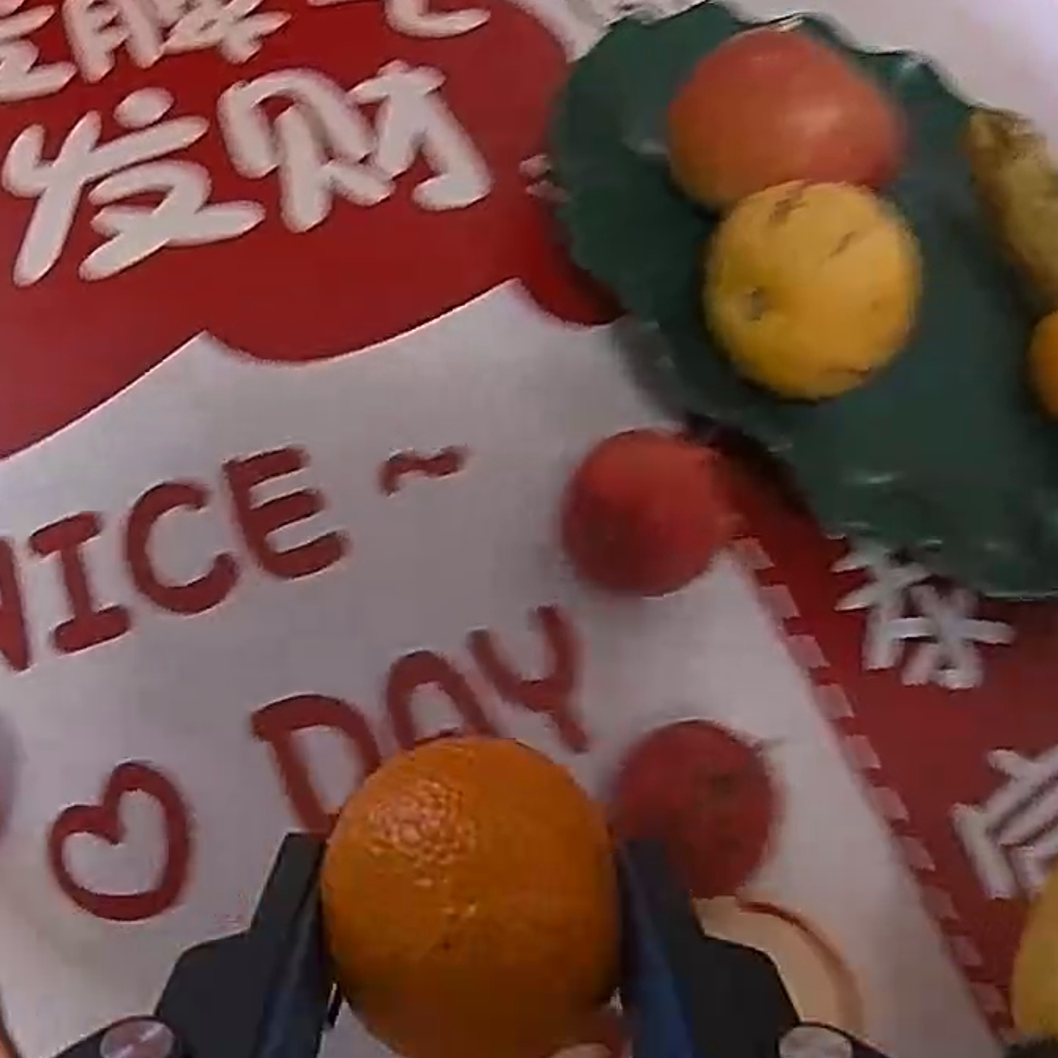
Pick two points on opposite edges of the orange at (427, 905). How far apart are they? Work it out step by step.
True size ≈ 3.5 cm
Opposite edges: (322, 905), (617, 905)
Size in the image = 617 - 322 = 295 px
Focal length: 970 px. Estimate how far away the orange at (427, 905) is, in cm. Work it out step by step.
Depth = focal length × true size / size in the image = 970 × 3.5 / 295 = 11.5 cm
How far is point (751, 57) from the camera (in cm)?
22.0
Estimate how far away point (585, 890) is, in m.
0.109
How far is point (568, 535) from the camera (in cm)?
20.4
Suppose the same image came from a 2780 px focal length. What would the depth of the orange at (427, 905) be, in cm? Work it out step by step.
Depth = focal length × true size / size in the image = 2780 × 3.5 / 295 = 33.0 cm
